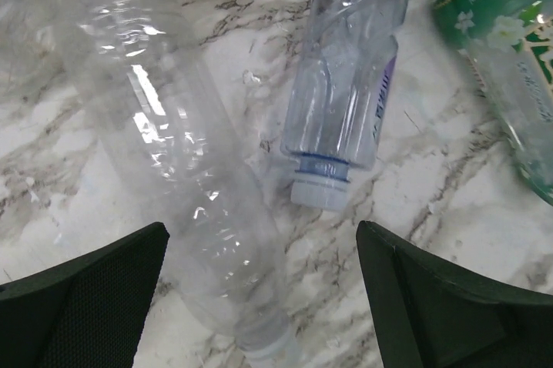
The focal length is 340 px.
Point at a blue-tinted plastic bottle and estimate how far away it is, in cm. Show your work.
Location: (336, 91)
Opposite edges: (292, 88), (385, 108)
Size in pixels = √((385 − 292)² + (108 − 88)²) = 95 px
True size ≈ 6.1 cm
Distance from the camera = focal length × true size / size in pixels = 340 × 6.1 / 95 = 21.8 cm
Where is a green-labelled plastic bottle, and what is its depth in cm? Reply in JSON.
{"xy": [544, 99], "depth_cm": 20.4}
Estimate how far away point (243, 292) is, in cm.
22.0
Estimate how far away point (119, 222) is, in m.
0.201
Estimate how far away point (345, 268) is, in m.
0.235
